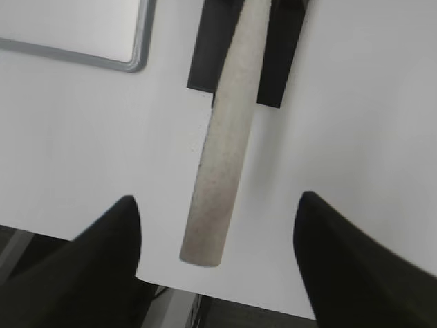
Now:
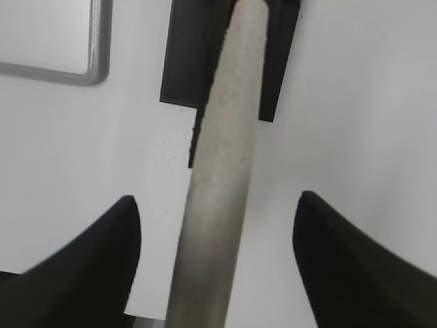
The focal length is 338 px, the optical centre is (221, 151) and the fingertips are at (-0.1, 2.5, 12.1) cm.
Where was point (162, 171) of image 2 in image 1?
[183, 150]
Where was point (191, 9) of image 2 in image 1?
[217, 10]
